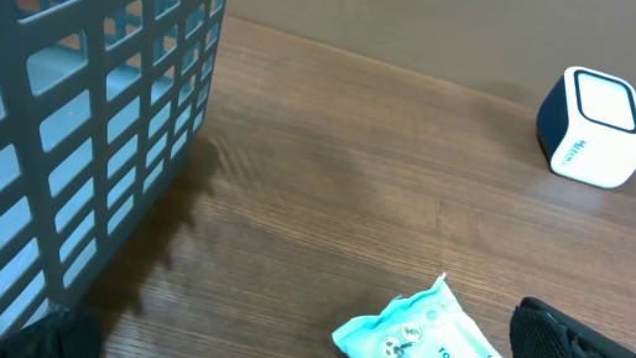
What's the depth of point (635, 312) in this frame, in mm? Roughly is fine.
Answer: Close to 330 mm.
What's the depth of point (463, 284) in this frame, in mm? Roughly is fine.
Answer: Close to 311 mm.
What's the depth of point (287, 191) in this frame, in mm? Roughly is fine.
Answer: Close to 343 mm.
